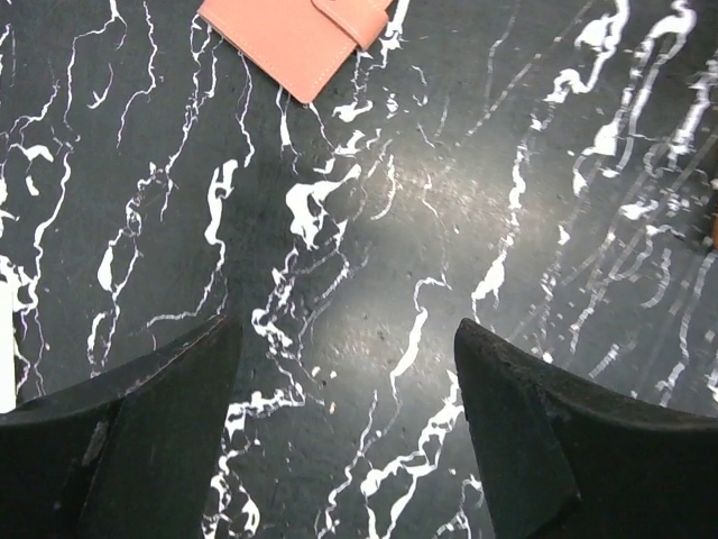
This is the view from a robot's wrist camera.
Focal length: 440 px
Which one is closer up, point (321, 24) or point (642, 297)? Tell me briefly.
Looking at point (321, 24) and point (642, 297), what sits nearer the lens is point (321, 24).
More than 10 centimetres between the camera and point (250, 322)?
yes
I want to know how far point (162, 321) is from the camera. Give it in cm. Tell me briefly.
Point (162, 321) lies at roughly 28.0 centimetres from the camera.
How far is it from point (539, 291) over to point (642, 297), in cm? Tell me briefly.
Measured point to point, point (539, 291) and point (642, 297) are 7.0 centimetres apart.
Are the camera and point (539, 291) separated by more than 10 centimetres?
yes
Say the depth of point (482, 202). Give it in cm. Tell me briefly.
The distance from the camera to point (482, 202) is 27.1 centimetres.
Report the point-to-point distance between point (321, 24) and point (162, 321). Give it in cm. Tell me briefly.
In the real scene, point (321, 24) and point (162, 321) are separated by 20.0 centimetres, point to point.
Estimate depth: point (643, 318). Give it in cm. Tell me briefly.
From the viewpoint of this photo, point (643, 318) is 28.9 centimetres away.
